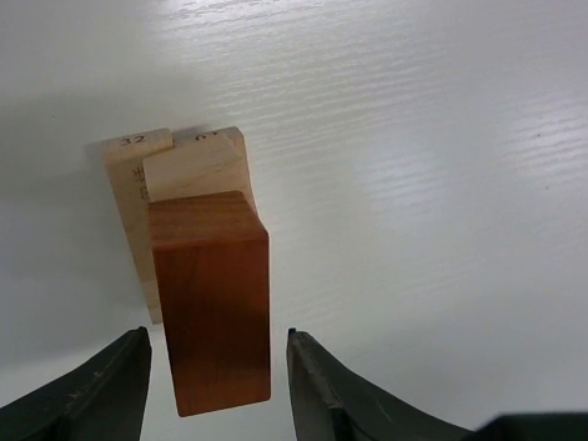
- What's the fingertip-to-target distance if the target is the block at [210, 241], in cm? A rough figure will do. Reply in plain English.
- Measured at the fingertips, my distance to the block at [210, 241] is 4 cm.
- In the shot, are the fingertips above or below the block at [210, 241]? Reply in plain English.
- The fingertips appear below the block at [210, 241] in the shot.
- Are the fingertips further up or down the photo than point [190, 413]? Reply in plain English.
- The fingertips are further up in the photo.
